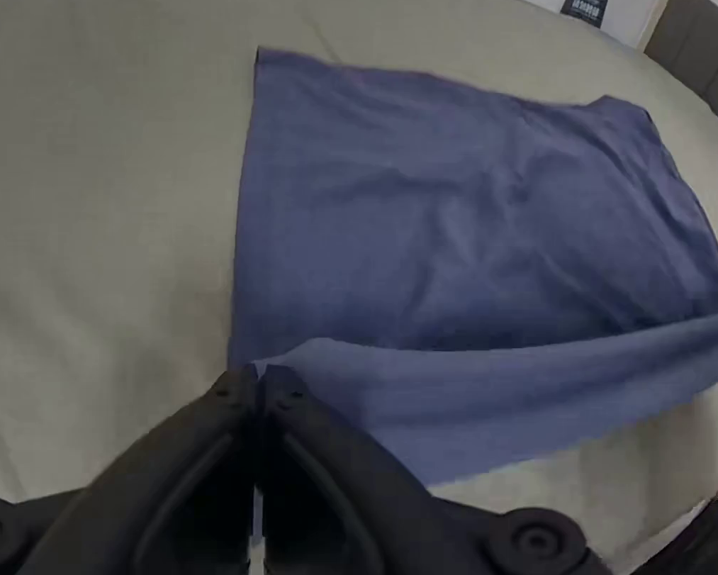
the surface at [334, 244] distance from viewpoint (m): 0.278
nearer item, the surface at [97, 364] vs the surface at [10, 14]: surface at [97, 364]
the surface at [454, 203] or the surface at [461, 72] in front: surface at [454, 203]
the surface at [90, 387] distance to camera (m): 0.185
the surface at [351, 261] z-depth (m): 0.275
